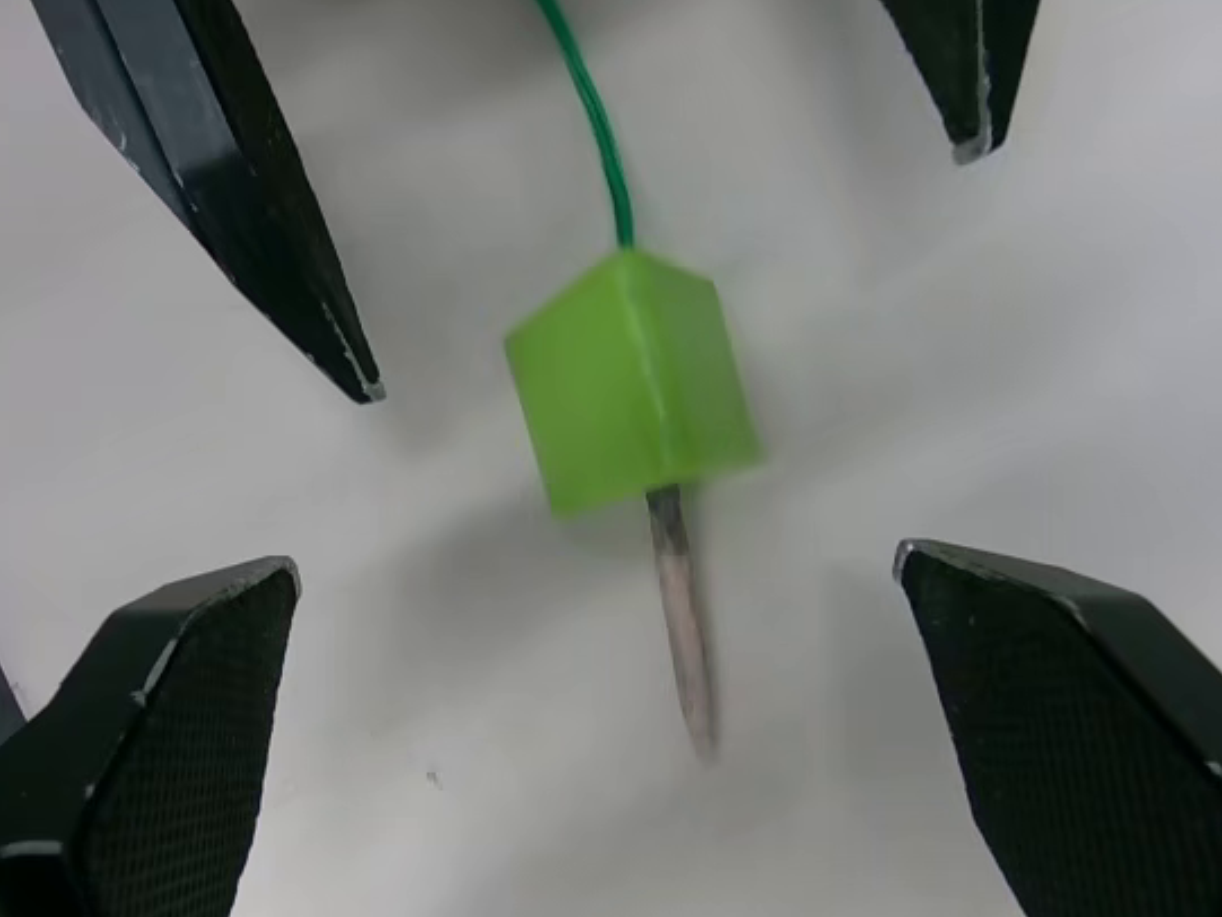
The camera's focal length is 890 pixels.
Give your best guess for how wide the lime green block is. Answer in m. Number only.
0.031
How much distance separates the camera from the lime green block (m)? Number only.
0.119
